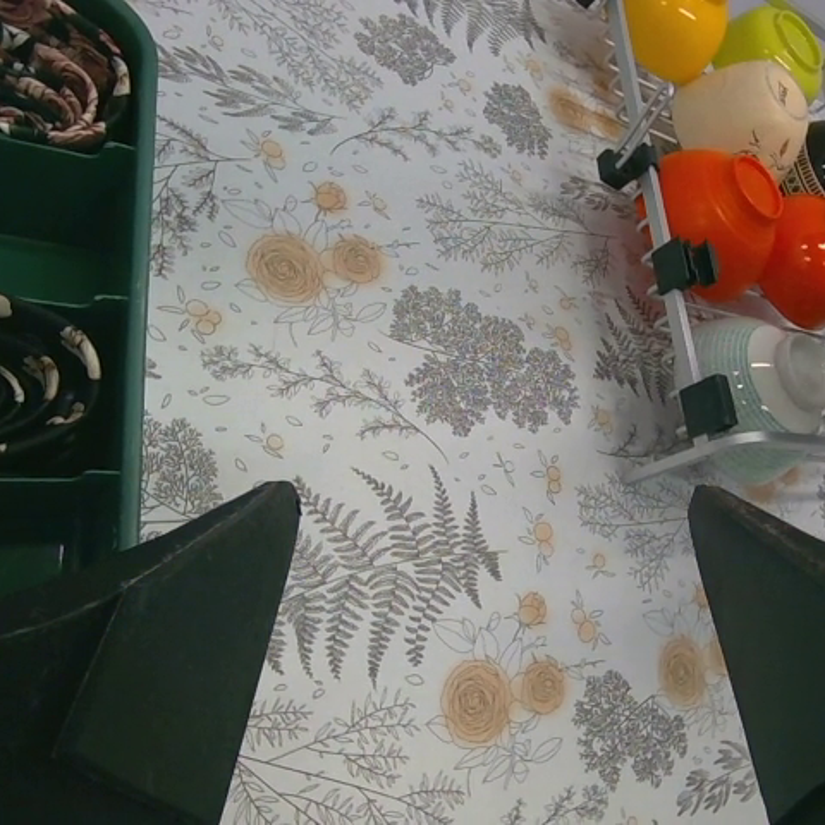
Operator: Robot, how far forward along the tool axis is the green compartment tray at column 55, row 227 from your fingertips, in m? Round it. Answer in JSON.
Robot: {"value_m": 0.15}
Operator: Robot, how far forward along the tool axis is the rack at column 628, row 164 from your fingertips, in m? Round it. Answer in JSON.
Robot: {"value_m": 0.32}
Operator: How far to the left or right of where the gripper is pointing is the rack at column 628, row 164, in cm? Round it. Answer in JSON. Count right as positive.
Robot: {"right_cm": 8}
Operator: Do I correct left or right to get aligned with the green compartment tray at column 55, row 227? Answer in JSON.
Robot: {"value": "left"}
